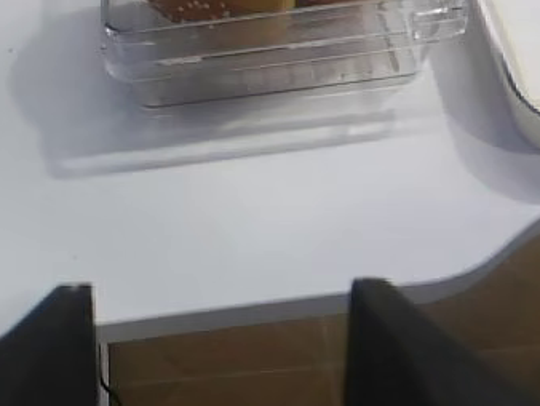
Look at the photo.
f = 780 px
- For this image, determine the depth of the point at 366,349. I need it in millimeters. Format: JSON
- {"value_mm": 108}
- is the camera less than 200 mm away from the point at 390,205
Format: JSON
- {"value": false}
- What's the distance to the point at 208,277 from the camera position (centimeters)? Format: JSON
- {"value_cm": 28.1}
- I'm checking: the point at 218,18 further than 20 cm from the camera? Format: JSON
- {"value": true}
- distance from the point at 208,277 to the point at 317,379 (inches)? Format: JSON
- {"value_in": 33.2}
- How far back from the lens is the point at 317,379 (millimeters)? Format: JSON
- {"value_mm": 1092}
